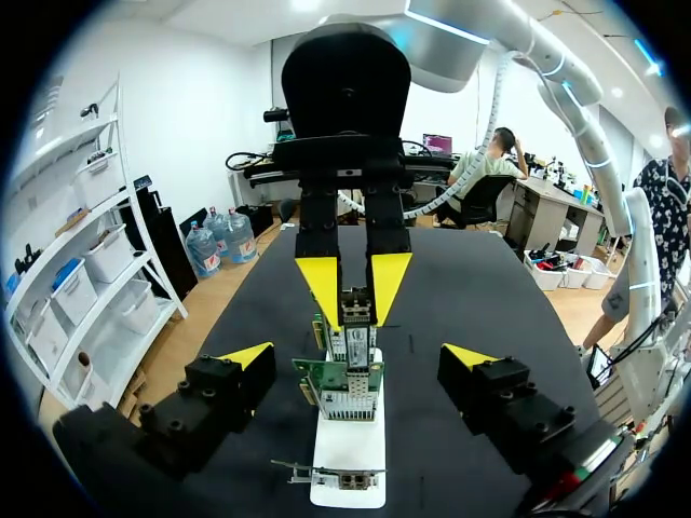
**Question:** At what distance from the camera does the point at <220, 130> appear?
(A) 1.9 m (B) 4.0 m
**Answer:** (A)

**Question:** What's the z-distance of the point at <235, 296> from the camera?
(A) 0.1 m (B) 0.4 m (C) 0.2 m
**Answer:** (B)

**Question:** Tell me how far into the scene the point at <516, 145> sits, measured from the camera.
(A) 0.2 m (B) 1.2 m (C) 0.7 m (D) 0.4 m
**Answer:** (B)

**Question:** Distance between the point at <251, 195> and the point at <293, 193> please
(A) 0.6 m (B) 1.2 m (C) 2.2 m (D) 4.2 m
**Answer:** (A)

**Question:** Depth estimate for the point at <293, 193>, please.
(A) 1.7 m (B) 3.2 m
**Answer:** (B)

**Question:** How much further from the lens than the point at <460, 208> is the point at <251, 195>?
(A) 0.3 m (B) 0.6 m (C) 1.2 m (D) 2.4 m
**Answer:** (C)

